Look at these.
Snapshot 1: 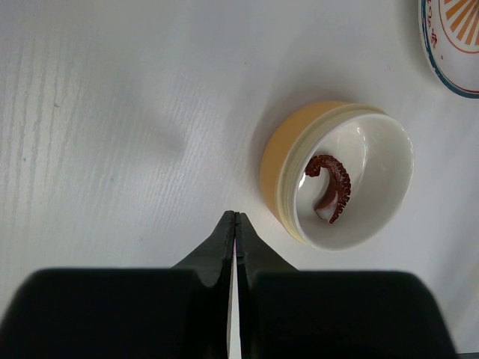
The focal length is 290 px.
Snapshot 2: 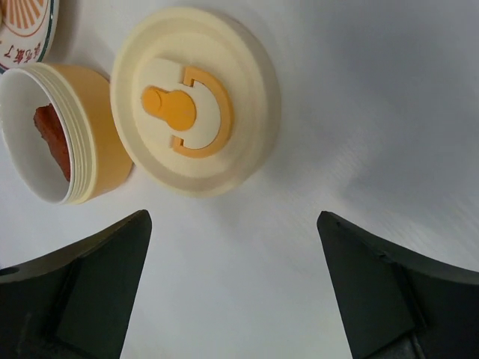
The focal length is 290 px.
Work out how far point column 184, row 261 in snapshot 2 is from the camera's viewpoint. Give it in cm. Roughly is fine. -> approximately 26 cm
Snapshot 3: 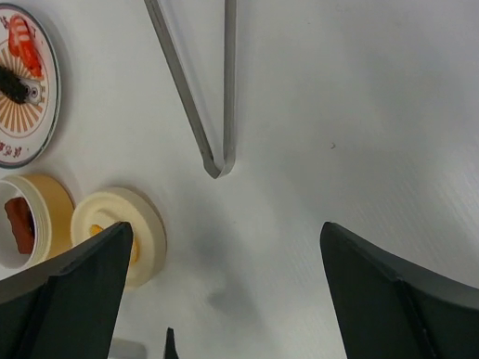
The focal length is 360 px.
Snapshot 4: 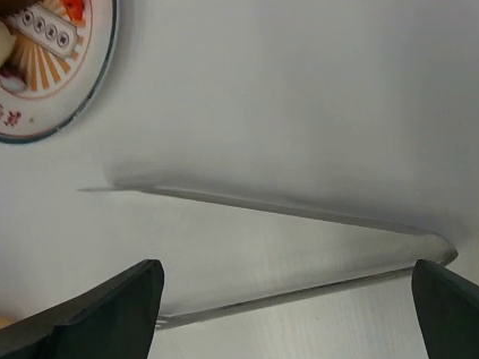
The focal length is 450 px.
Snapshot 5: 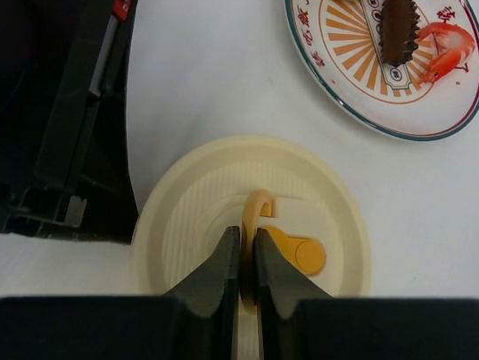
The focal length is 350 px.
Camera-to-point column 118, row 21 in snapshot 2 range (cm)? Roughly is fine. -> approximately 22 cm
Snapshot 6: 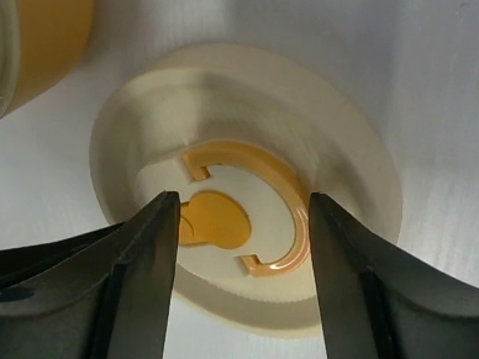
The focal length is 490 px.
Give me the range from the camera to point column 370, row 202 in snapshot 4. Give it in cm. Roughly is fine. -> approximately 29 cm
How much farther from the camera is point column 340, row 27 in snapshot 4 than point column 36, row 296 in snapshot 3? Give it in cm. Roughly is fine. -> 22 cm
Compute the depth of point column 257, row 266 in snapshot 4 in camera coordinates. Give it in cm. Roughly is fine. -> approximately 32 cm
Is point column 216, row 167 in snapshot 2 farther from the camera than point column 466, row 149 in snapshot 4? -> nope
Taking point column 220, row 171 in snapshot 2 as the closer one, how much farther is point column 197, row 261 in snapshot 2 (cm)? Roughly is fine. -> approximately 7 cm
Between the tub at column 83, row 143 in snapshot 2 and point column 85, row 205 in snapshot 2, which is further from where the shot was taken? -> point column 85, row 205 in snapshot 2
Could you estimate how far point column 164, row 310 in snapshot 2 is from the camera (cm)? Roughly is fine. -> approximately 30 cm
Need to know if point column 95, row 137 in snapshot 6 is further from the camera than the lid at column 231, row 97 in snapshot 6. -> yep
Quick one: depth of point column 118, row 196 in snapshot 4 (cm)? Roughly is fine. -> approximately 37 cm
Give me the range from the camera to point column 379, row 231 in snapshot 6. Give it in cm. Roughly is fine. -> approximately 15 cm
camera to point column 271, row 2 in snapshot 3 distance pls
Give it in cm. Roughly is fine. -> approximately 32 cm
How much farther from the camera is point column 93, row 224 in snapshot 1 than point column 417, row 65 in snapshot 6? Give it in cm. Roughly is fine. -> 8 cm
